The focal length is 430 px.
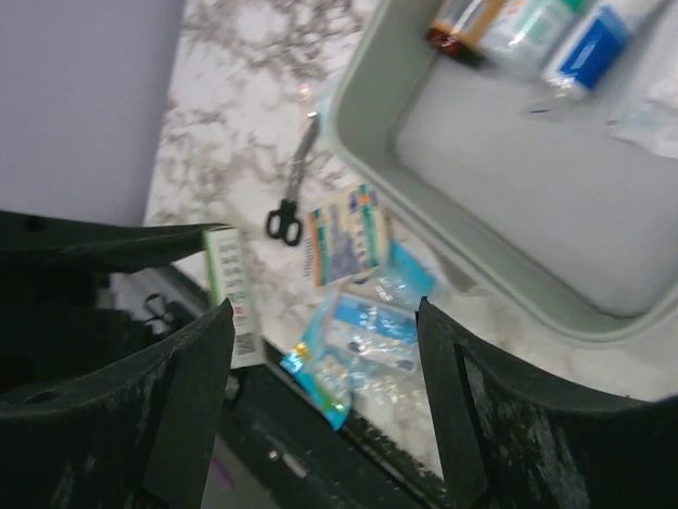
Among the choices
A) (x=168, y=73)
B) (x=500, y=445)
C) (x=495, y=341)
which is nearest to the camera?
(x=500, y=445)

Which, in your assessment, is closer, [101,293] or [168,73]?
[101,293]

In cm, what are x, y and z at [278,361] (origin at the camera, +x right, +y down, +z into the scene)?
(-6.9, 12.2, 48.3)

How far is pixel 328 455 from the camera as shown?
1.390 ft

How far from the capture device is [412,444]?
36.2 centimetres

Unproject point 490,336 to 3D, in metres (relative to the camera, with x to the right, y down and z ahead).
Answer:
(0.115, 0.062, 0.319)

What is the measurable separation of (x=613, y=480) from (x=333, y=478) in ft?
1.38

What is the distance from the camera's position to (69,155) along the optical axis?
0.65 m

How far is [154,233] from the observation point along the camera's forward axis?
190 mm

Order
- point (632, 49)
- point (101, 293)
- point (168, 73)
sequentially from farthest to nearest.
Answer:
1. point (168, 73)
2. point (632, 49)
3. point (101, 293)

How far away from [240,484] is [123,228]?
43.9 cm

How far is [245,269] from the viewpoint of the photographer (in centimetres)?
17.5

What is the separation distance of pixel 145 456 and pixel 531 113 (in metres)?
0.31

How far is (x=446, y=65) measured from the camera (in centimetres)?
34.2

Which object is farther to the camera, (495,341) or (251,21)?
(251,21)

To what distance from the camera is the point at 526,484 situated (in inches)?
2.53

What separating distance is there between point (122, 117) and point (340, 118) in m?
0.51

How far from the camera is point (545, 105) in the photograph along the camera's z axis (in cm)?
28.8

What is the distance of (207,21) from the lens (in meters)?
0.61

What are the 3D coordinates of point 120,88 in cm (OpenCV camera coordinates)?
(-34.0, -25.9, 66.1)

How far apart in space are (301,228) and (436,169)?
0.17 meters

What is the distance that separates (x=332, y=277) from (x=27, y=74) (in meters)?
0.53

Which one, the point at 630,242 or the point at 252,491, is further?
the point at 252,491
